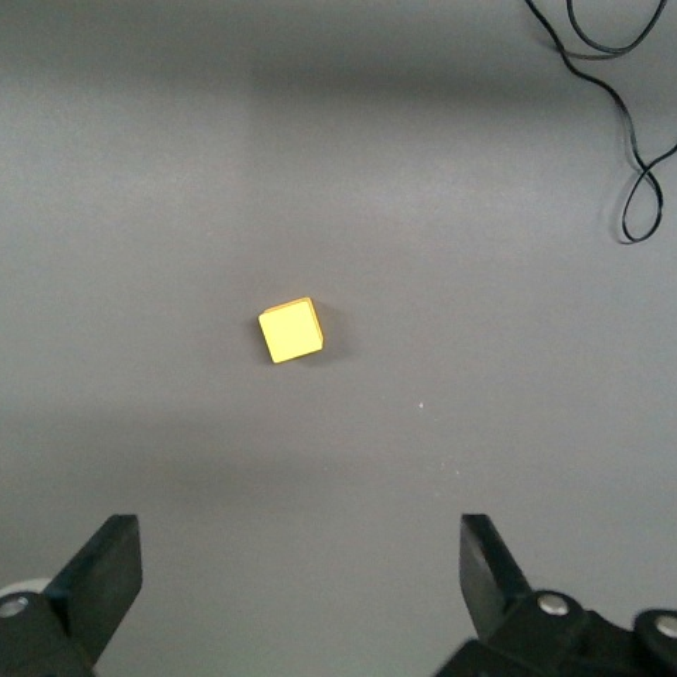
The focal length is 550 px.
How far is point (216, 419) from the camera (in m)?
0.595
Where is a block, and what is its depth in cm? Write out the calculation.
Position in the image: (291, 327)
Edge pixels: (266, 339), (318, 321)
Apparent size = sqrt((318 - 266)^2 + (339 - 321)^2) = 55 px
Actual size: about 5.3 cm
Distance from the camera = focal length * actual size / apparent size = 550 * 5.3 / 55 = 53.0 cm
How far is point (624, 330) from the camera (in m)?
0.574
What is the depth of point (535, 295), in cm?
57.1
